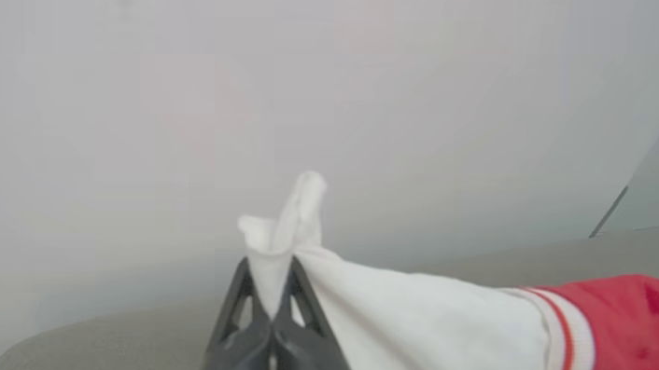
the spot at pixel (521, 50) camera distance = 55 cm
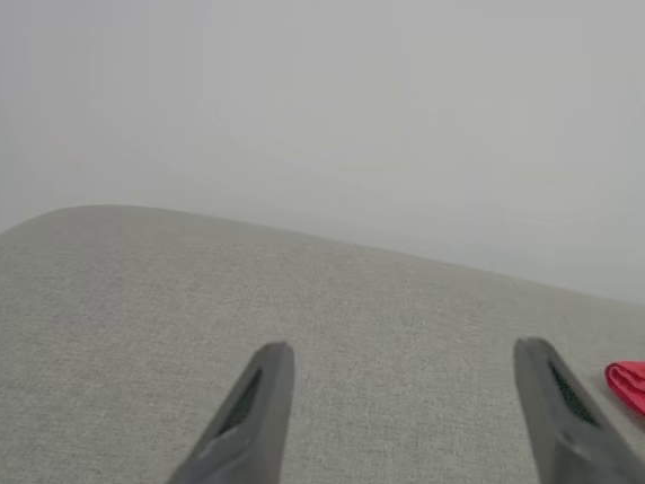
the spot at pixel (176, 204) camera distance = 67 cm
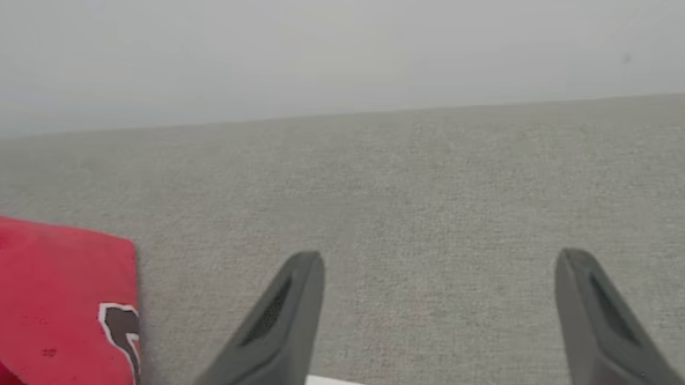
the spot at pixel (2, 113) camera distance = 71 cm
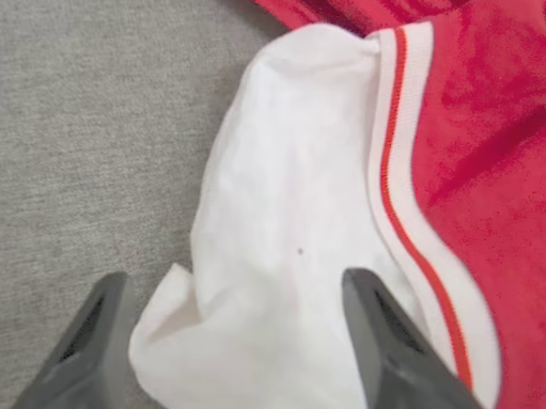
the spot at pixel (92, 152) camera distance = 16 cm
